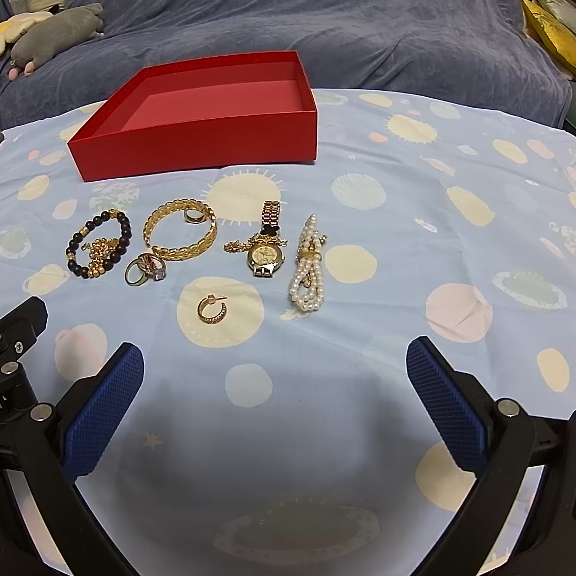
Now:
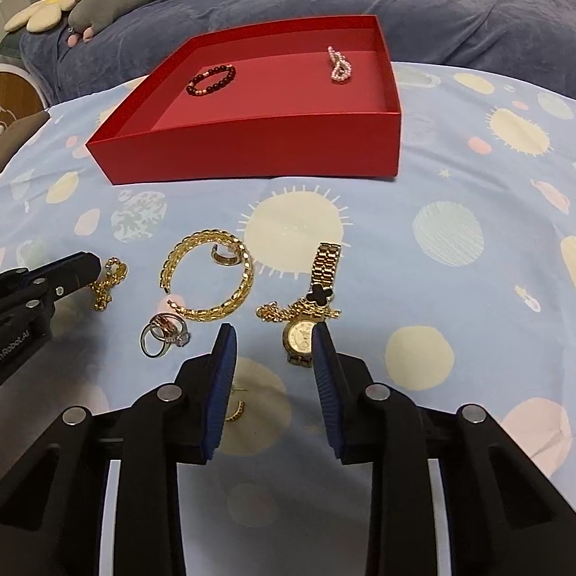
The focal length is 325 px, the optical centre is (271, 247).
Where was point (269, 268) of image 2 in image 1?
[229, 221]
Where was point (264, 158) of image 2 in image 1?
[218, 150]
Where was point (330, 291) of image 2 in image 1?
[277, 227]
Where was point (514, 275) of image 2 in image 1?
[412, 212]
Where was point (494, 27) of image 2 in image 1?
[399, 58]
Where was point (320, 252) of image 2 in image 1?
[266, 205]
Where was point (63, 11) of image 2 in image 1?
[7, 43]
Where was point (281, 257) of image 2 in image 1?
[237, 213]
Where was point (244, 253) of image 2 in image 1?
[210, 211]
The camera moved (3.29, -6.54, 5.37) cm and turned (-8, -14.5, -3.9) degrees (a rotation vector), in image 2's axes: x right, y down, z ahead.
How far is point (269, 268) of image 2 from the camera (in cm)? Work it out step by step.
Match in image 1: (229, 221)
Lens distortion: small
Corrected for the turn = (229, 221) rotated by (8, 14.5, 3.9) degrees = (315, 174)
Shift in y = 174 - 268 = -94 px
Pixels from centre = 174 - 247 = -73 px
Depth = (focal length * move down - pixels from centre * move ahead) / shift = (325 * (-6.54) - (-73) * 5.37) / (-94) = (-2125.5 - (-392.01)) / (-94) = -1733.49 / (-94) = 18.4 cm
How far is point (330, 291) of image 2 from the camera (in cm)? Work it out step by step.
Match in image 1: (277, 227)
Lens distortion: small
Corrected for the turn = (277, 227) rotated by (8, 14.5, 3.9) degrees = (366, 182)
Shift in y = 182 - 291 = -109 px
Pixels from centre = 182 - 247 = -65 px
Depth = (focal length * move down - pixels from centre * move ahead) / shift = (325 * (-6.54) - (-65) * 5.37) / (-109) = (-2125.5 - (-349.05)) / (-109) = -1776.45 / (-109) = 16.3 cm
